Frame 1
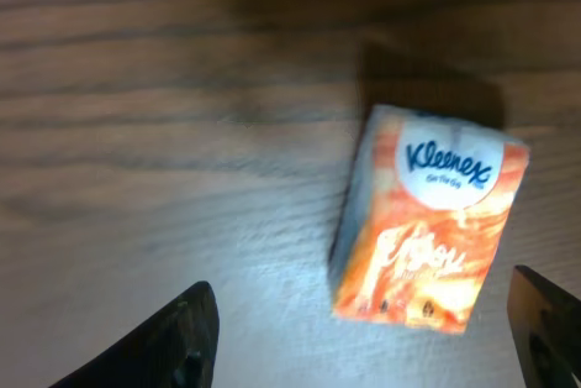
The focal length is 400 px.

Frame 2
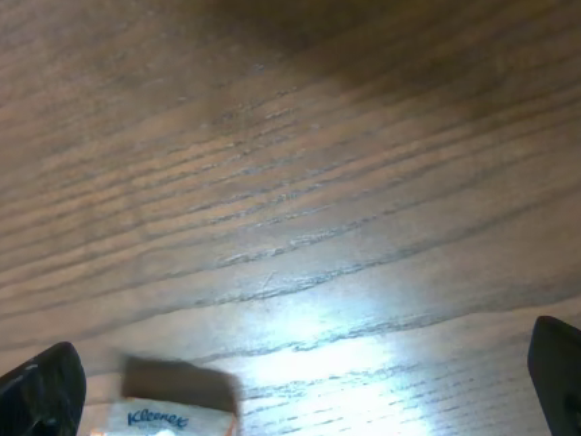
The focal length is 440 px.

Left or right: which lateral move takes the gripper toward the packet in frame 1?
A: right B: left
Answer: A: right
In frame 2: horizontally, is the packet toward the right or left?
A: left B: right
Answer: A: left
